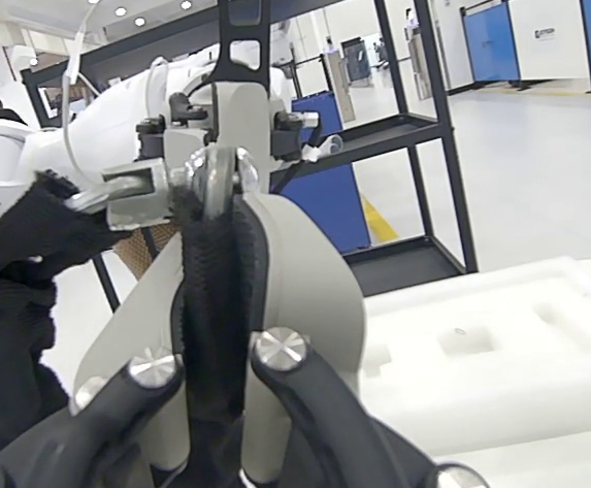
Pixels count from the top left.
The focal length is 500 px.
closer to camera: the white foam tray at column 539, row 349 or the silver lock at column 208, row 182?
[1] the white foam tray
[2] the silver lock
[2] the silver lock
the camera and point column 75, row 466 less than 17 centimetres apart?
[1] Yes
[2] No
[1] Yes
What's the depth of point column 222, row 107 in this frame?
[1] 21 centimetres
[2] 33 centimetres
[1] 21 centimetres
